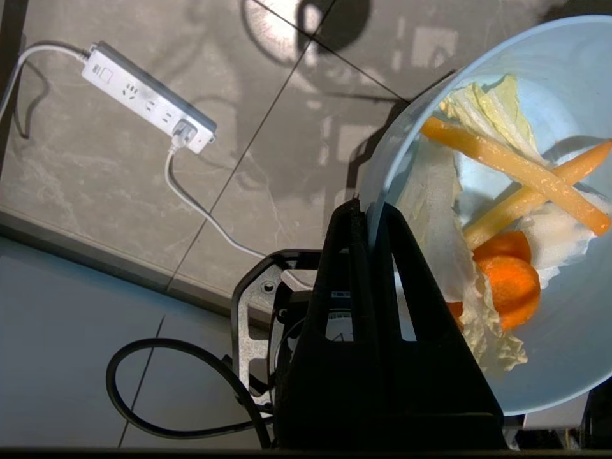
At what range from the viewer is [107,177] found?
2.681 ft

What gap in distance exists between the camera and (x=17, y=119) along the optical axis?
74.8 cm

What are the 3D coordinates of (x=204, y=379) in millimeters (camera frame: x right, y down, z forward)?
(-208, 310, 864)

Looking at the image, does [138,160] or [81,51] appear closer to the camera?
[81,51]

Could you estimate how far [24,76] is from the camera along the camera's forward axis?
69.8 cm

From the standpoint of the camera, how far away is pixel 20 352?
2.330ft

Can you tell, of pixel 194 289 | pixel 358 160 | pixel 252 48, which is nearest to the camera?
pixel 252 48

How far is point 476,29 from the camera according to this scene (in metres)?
0.626

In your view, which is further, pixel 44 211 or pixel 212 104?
pixel 44 211

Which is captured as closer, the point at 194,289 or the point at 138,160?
the point at 138,160

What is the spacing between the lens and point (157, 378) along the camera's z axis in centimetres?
81.1

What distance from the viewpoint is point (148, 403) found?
767mm

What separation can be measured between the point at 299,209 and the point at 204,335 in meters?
0.368

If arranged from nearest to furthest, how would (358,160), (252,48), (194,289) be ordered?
1. (252,48)
2. (358,160)
3. (194,289)

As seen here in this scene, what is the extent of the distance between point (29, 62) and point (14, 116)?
0.114 m

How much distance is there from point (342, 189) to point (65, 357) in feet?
1.912

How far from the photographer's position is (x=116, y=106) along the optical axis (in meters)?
0.725

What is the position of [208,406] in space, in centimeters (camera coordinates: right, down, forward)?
(-19.1, 35.1, 83.0)

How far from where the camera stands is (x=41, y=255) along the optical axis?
90.1 cm

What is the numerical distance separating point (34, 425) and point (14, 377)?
0.087 meters

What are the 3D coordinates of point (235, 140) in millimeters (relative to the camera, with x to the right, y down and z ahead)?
(-125, -160, 759)

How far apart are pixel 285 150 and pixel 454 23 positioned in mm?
345

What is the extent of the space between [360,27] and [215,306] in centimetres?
72.3
